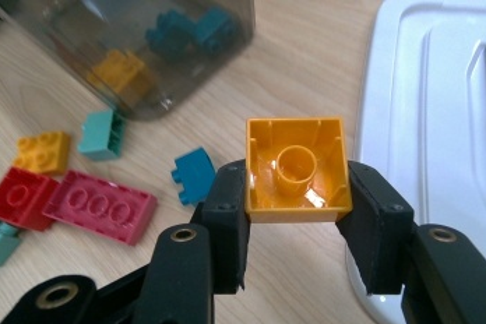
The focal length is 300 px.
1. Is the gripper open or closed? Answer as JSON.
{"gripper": "closed"}
2. What's the spatial distance between the orange square brick @ (296,168) and the pink flat brick @ (98,208)? Use mm. Answer in JSON.
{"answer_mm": 143}
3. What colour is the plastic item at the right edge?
The plastic item at the right edge is white.
4. Let's figure out how wide the pink flat brick @ (98,208) is. Use mm. Answer in JSON.
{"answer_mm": 31}
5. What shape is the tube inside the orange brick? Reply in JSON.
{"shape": "round"}
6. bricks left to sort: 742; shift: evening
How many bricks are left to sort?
742 bricks
7. Could you work out the distance between the yellow brick @ (42,152) and the red brick @ (13,200)? Use mm. Answer in JSON.
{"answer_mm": 36}
